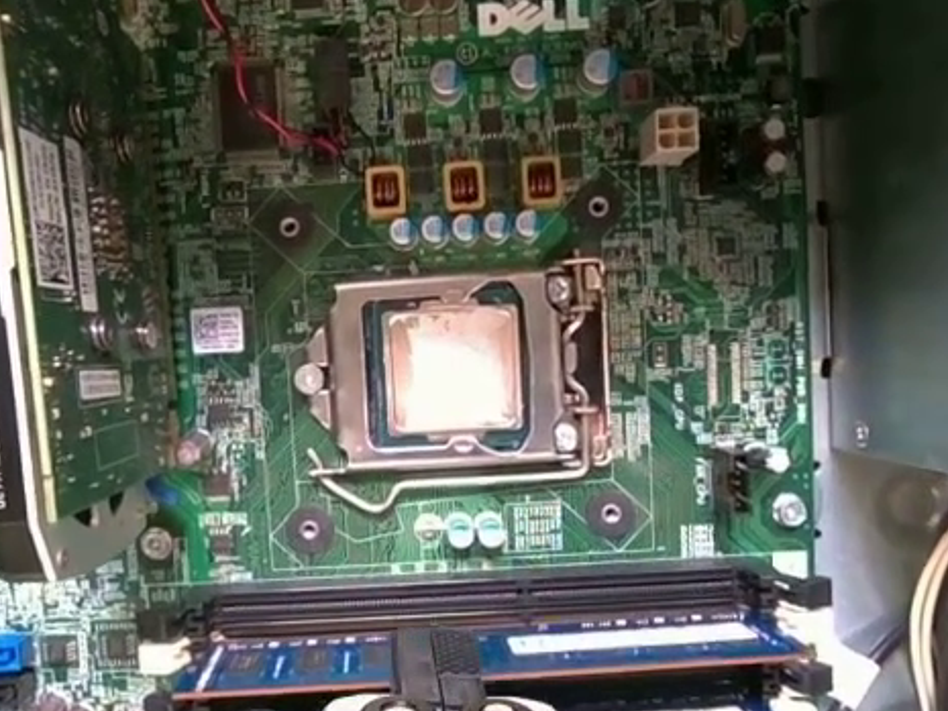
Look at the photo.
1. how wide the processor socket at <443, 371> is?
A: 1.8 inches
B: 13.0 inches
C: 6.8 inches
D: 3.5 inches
A
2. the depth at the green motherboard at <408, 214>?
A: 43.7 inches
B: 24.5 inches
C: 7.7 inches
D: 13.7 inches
C
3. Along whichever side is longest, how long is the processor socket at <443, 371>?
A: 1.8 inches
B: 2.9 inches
B
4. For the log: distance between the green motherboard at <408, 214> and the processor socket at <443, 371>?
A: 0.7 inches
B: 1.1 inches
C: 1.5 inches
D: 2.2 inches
C
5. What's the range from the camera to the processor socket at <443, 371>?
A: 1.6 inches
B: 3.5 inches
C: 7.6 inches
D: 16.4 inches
C
